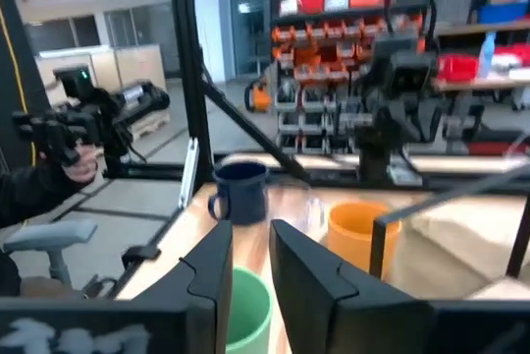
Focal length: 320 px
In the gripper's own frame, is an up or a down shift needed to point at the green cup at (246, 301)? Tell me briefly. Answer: Move the gripper down.
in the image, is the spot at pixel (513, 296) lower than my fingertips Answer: Yes.
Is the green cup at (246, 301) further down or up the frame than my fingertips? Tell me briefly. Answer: The green cup at (246, 301) is further down in the frame.
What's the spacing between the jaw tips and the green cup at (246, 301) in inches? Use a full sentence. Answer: The gap between the jaw tips and the green cup at (246, 301) is about 7.5 inches.
